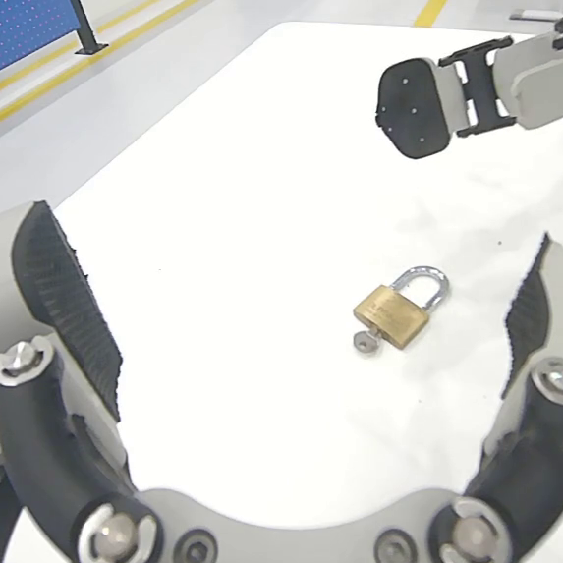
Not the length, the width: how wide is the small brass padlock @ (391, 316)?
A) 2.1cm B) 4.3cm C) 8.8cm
B
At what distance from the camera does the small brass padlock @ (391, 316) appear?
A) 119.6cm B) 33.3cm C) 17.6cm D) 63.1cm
B
